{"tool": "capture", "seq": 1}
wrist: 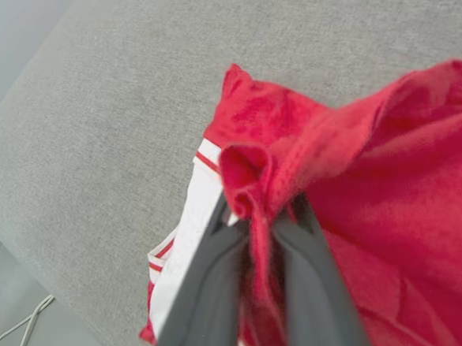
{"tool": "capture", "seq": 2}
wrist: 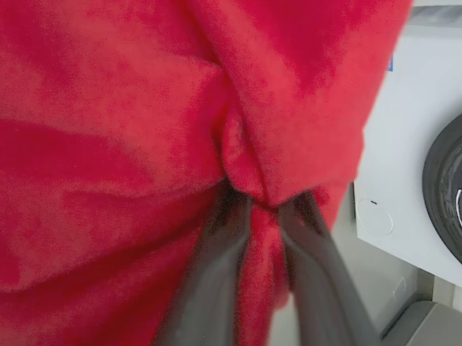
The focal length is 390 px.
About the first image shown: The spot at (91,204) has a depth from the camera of 13 inches.
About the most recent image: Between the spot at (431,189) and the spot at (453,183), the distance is 2 inches.
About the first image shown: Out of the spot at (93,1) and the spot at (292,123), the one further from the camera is the spot at (93,1).
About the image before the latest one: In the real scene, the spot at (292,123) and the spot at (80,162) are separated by 9 inches, point to point.
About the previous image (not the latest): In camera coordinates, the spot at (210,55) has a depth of 13 inches.
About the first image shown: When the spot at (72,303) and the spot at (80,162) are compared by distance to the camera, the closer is the spot at (72,303).
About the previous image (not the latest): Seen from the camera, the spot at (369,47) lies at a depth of 10 inches.
